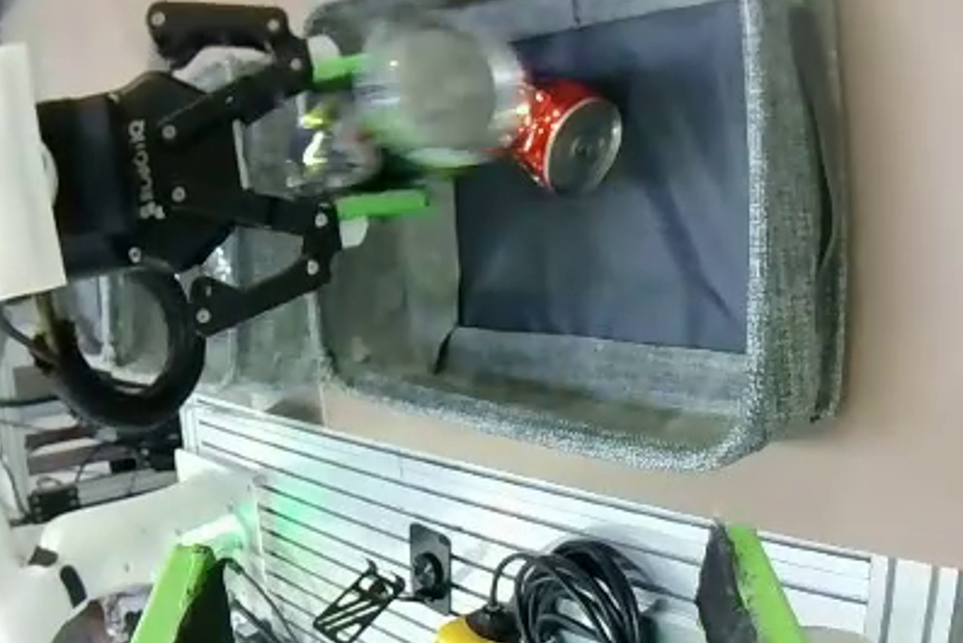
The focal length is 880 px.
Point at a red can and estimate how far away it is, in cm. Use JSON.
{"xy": [566, 146], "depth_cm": 40.7}
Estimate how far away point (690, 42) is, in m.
0.383
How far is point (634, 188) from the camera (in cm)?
42.2
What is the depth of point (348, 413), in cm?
65.0
